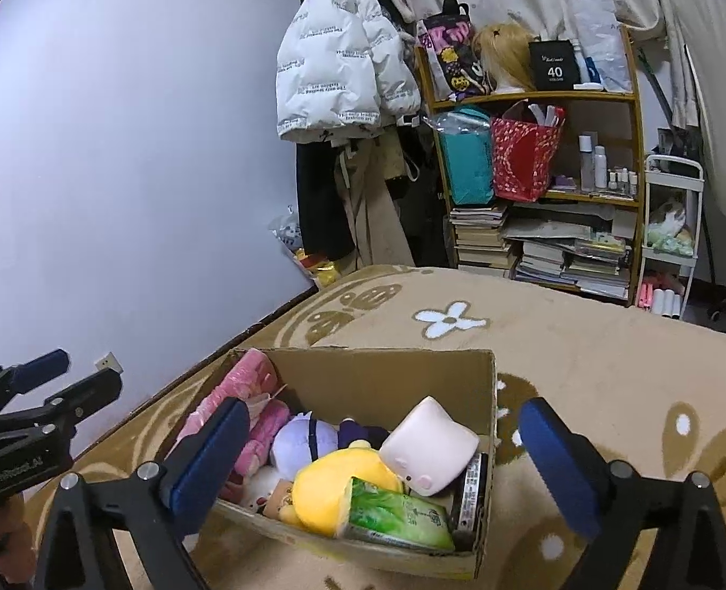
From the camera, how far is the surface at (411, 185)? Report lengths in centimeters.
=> 122.4 centimetres
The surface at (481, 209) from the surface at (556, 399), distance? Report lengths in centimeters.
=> 88.1 centimetres
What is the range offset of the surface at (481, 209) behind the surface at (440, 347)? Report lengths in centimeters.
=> 63.9 centimetres
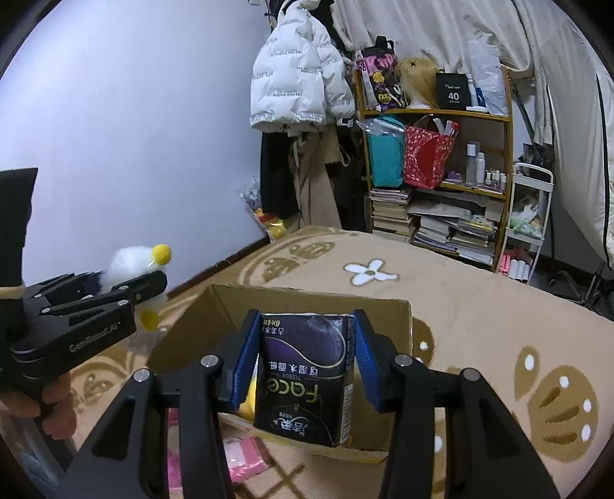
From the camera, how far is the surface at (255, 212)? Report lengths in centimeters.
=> 124.6 centimetres
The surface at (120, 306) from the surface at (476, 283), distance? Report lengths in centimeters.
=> 49.7 centimetres
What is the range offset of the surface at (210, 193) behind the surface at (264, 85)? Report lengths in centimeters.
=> 42.1 centimetres
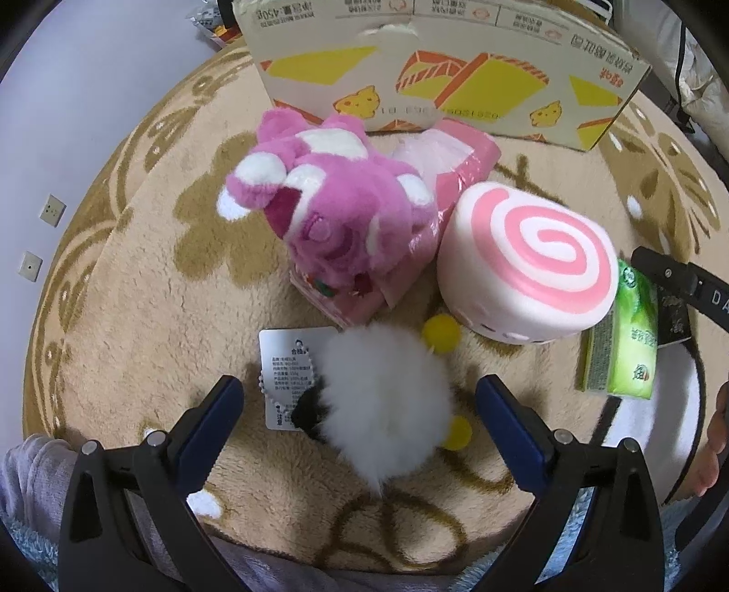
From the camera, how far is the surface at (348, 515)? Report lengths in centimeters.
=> 11.0 centimetres
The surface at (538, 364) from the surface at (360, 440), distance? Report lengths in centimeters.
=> 10.1 centimetres
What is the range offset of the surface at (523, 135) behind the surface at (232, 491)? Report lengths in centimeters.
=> 3.7 centimetres
